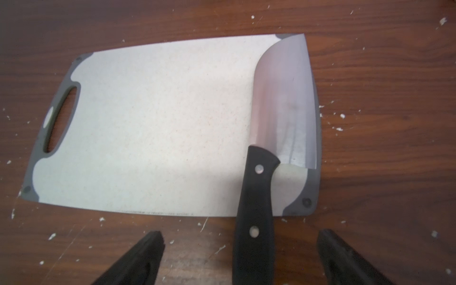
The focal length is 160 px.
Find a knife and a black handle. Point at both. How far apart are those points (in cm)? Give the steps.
Knife: at (282, 121), depth: about 17.9 cm
Black handle: at (252, 249), depth: about 13.3 cm
Offset across the image: about 11.3 cm
Depth offset = 17.9 - 13.3 = 4.6 cm
Distance = sqrt(offset across the image^2 + depth offset^2) = sqrt(11.3^2 + 4.6^2) = 12.2 cm
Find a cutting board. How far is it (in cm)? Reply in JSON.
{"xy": [149, 152], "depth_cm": 19.2}
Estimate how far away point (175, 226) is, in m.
0.164
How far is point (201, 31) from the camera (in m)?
0.251
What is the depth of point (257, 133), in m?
0.179
